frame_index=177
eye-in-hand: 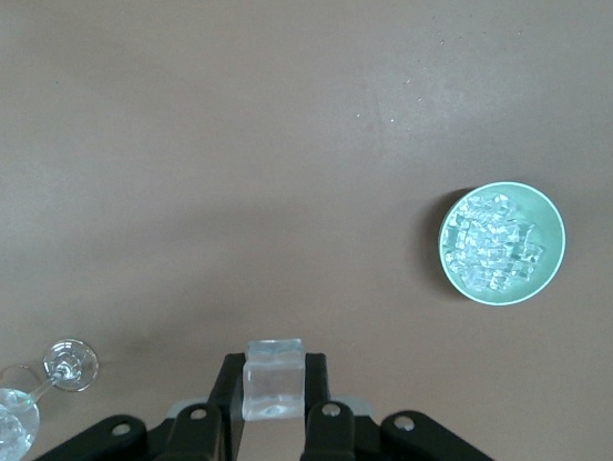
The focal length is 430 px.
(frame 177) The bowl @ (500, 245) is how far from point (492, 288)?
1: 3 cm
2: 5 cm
2
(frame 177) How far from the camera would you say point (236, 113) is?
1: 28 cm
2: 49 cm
2
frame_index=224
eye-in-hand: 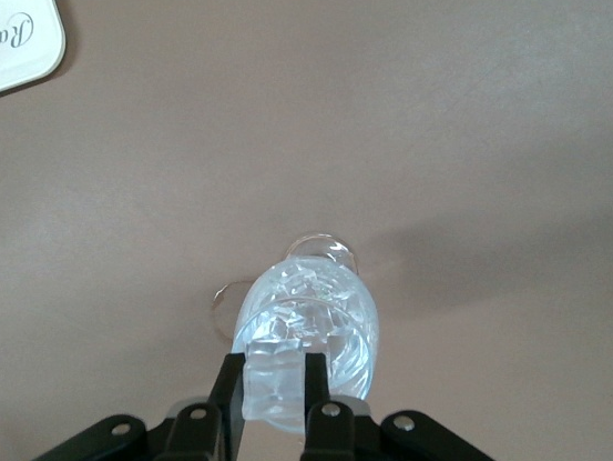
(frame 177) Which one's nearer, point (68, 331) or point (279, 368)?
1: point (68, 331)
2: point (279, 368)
2
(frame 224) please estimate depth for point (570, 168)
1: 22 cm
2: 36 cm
2
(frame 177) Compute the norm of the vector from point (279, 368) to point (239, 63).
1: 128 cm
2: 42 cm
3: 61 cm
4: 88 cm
2
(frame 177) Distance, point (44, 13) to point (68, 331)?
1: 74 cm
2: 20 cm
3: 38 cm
3
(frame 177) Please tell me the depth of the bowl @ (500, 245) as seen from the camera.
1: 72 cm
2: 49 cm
2
